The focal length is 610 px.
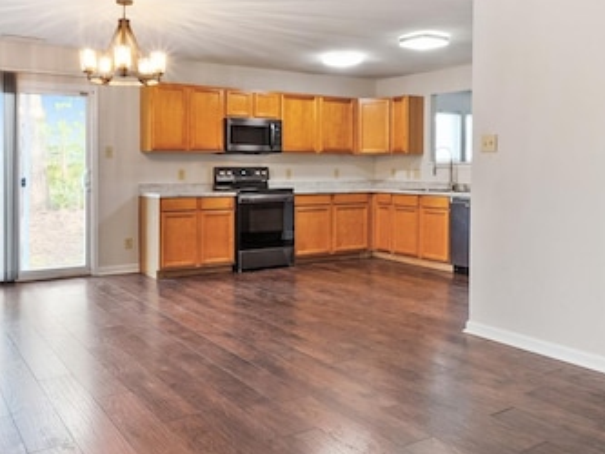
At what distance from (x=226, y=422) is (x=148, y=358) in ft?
3.31

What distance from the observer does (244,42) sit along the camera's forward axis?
5557mm

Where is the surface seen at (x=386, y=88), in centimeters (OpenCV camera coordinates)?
(108, -183, 799)

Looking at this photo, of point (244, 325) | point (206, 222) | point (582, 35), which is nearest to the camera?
point (582, 35)

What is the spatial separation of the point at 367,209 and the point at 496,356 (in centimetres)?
404

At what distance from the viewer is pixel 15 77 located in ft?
17.8

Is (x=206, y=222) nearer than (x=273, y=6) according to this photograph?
No

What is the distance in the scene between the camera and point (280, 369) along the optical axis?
3351mm

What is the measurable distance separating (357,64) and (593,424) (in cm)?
491

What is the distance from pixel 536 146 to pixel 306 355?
1.87 meters

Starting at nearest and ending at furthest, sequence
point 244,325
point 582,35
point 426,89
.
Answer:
point 582,35 < point 244,325 < point 426,89

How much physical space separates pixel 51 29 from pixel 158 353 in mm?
3016

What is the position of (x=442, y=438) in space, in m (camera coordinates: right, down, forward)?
(0.57, 0.86, 2.55)

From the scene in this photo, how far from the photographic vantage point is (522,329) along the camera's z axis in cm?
387

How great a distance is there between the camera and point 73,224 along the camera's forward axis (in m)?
5.96

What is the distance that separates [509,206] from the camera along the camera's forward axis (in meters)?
3.92

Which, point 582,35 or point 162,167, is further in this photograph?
point 162,167

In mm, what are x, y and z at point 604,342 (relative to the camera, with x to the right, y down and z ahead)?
(1649, 630, 3464)

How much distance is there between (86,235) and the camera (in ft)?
19.8

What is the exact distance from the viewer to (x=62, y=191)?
586cm

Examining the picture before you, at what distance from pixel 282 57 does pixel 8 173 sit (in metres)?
2.95

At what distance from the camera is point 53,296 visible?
5031 millimetres
